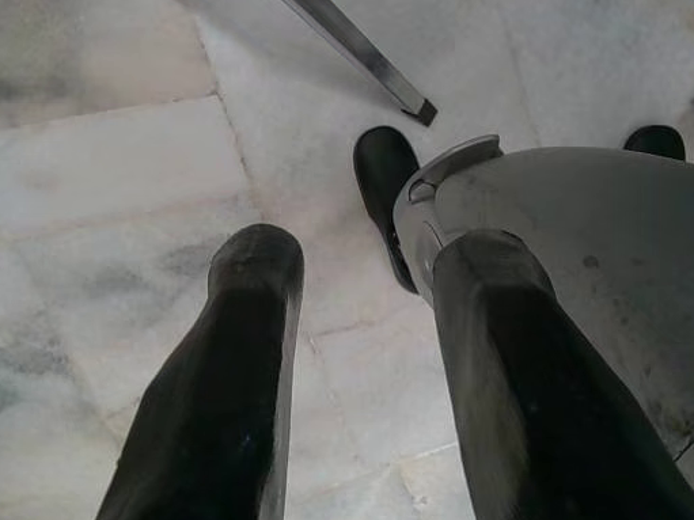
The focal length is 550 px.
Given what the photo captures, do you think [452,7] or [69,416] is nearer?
[452,7]

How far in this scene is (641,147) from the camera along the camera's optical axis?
564 millimetres

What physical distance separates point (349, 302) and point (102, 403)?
0.30 meters

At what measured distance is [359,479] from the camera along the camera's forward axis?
25.35 inches

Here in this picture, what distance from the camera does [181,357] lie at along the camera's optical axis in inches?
2.64

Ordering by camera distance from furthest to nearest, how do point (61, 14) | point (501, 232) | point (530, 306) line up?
point (61, 14) > point (501, 232) > point (530, 306)

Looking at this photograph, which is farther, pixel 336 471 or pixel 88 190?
pixel 336 471

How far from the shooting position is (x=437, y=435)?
639 millimetres

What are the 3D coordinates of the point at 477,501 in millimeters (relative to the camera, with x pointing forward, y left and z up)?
(80, -19, -35)

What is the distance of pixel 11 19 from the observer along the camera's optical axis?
0.52m

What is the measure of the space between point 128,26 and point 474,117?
363mm

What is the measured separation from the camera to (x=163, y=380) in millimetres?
66

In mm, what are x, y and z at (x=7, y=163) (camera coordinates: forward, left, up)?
(549, 355, 100)

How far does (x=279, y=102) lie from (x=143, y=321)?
27.9 cm

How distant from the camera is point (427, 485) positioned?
65.1 centimetres

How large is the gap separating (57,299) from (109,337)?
69 mm

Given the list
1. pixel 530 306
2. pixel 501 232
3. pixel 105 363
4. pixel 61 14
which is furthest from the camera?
pixel 105 363

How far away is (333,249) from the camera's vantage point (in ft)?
1.92

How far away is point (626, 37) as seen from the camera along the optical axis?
1.818 feet

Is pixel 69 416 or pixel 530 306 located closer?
pixel 530 306

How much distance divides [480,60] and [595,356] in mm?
539

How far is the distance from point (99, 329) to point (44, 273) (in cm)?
8.5

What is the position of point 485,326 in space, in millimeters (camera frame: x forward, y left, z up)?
(75, -19, -9)
